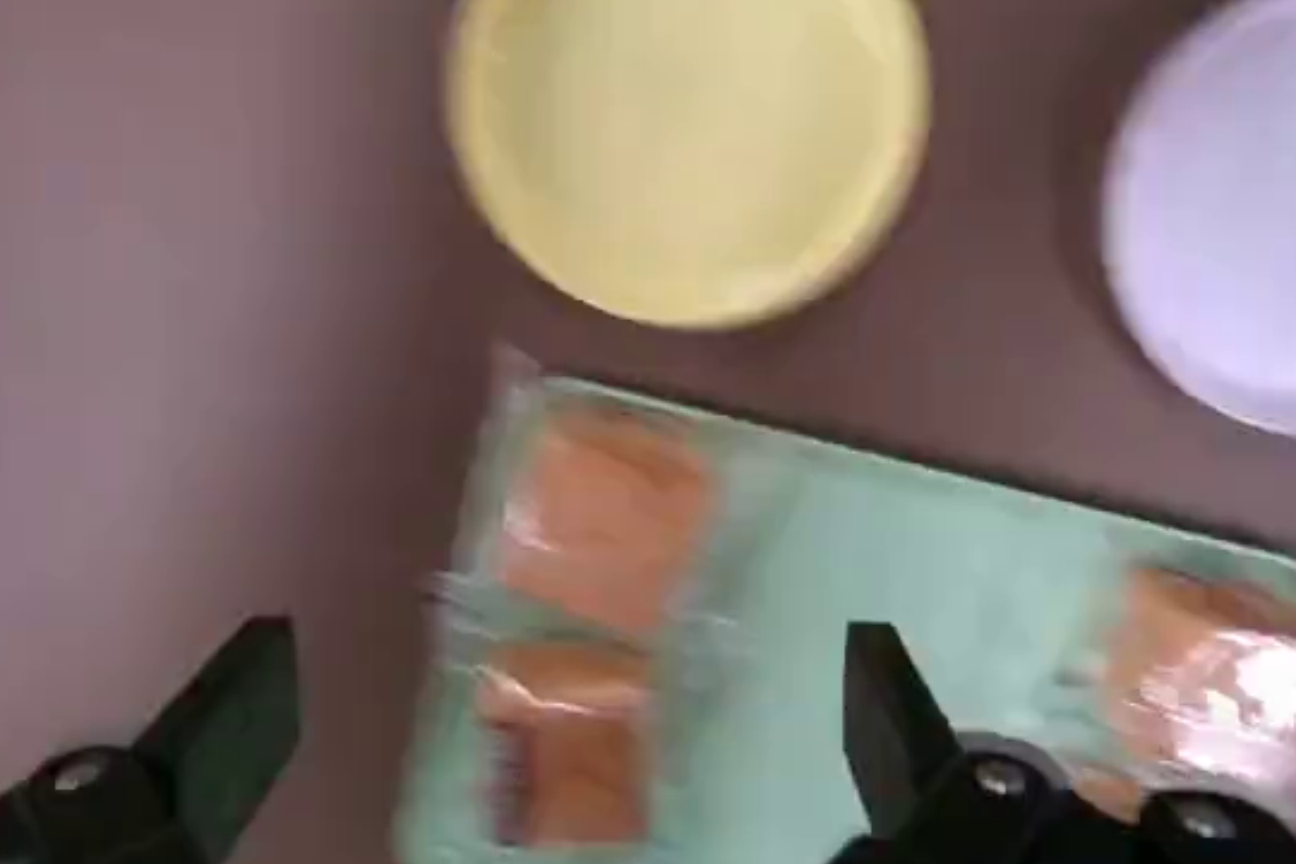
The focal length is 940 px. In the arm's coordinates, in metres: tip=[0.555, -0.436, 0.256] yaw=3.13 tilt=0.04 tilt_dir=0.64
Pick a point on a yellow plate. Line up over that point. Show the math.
Yellow plate: pixel (682, 80)
Where the gripper would land: (635, 359)
Error right in the image ≈ 0.021 m
Error up in the image ≈ 0.118 m
Image right, in the arm's axes = (cos(yaw), sin(yaw)) = (cos(3.13), sin(3.13)) = (-1.000, 0.012)
Image up, in the arm's axes = (-sin(yaw), cos(yaw)) = (-0.012, -1.000)
Move = error right * image right + error up * image up = 0.021 * (-1.000, 0.012) + 0.118 * (-0.012, -1.000) = (-0.022, -0.118) m
New position = tip + move = (0.555, -0.436) + (-0.022, -0.118) = (0.533, -0.554) m
Distance to move = sqrt((-0.022)^2 + (-0.118)^2) = 0.120 m
Already lined up (within 0.02 m)? 0.120 >= 0.02, so no
